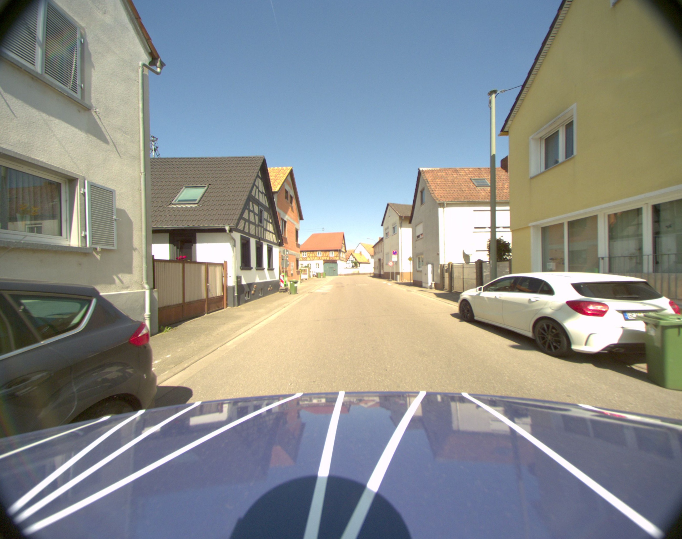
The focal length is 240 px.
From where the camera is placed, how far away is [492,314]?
222 inches

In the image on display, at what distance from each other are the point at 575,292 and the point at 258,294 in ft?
40.1

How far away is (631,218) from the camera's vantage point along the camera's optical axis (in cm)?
540

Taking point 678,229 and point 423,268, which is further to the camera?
point 423,268

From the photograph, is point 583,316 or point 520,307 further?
point 520,307

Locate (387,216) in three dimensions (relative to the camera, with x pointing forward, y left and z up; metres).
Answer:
(33.61, -6.37, 7.74)

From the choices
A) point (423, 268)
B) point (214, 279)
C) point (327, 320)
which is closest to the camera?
point (327, 320)

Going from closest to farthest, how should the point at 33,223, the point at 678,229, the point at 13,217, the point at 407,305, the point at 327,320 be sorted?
the point at 13,217
the point at 33,223
the point at 678,229
the point at 327,320
the point at 407,305

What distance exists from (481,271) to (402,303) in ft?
13.0

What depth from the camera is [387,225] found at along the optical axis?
34.0 m

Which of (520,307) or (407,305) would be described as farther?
(407,305)

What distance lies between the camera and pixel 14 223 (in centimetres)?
369

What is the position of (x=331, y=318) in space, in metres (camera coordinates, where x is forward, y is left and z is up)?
(8.19, 0.36, -1.59)

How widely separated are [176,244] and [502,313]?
38.2ft

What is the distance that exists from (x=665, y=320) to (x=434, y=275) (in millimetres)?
13653

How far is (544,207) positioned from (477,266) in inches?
175

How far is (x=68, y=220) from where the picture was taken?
13.5 ft

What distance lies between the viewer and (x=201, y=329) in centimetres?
704

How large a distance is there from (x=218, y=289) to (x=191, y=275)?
65.3 inches

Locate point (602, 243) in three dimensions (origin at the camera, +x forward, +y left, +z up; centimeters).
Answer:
(584, -636, 71)

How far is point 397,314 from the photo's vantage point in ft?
27.8

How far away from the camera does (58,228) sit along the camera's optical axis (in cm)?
407

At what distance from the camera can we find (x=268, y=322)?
315 inches
